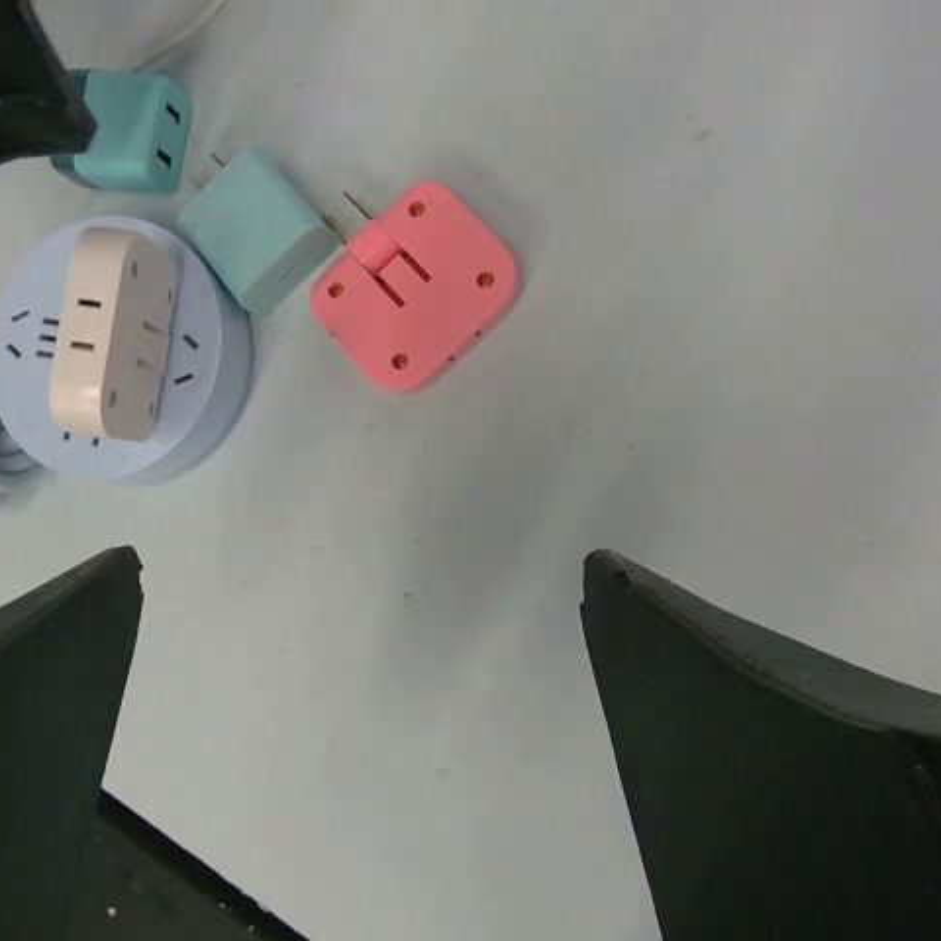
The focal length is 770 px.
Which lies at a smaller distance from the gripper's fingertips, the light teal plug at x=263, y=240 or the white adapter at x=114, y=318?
The white adapter.

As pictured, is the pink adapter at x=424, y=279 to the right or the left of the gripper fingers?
Right.

